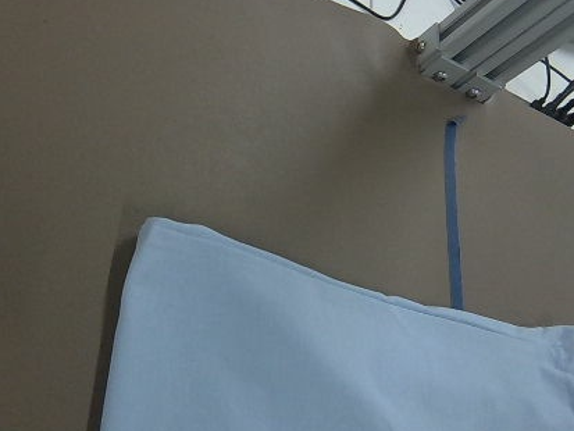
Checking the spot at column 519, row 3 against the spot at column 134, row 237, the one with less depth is the spot at column 134, row 237.
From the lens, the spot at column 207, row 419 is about 12 in away.
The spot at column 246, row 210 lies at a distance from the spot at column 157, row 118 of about 3 in.
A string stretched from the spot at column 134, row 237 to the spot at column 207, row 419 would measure 4 in.
